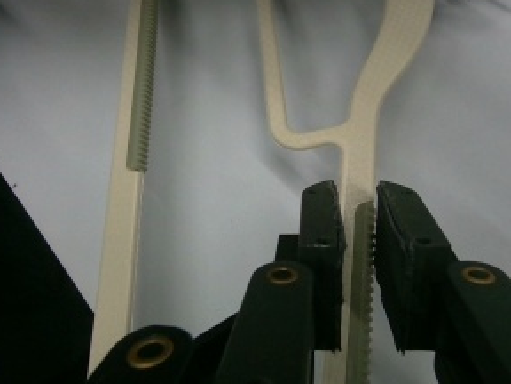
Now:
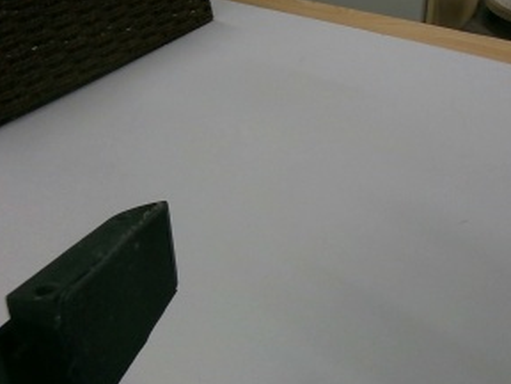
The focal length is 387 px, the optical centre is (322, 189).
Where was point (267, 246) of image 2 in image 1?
[501, 34]
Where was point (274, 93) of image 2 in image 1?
out of view
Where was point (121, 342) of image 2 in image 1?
on the gripper
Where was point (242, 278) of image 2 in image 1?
[468, 74]
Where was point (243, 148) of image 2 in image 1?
out of view
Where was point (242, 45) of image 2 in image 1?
out of view
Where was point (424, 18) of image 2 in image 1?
out of view
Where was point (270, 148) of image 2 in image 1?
out of view
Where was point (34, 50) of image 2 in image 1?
out of view
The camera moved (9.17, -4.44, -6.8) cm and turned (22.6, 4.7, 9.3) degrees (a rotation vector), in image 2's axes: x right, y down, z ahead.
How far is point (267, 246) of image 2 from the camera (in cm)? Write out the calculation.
Same point in image 1: (501, 34)
Lens distortion: small
With the camera's turn undone = (501, 34) rotated by (-22.6, -4.7, -9.3) degrees = (438, 175)
Shift in x = 438 - 267 = 171 px
Pixels from centre = 438 - 322 = 116 px
Depth = (focal length * move right - pixels from centre * move ahead) / shift = (387 * 9.17 - 116 * (-6.8)) / 171 = (3548.79 - (-788.8)) / 171 = 4337.59 / 171 = 25.4 cm
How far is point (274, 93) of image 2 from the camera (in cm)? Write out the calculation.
Same point in image 1: out of view, so can't triangulate
Depth by eye ≈ 38.3 cm
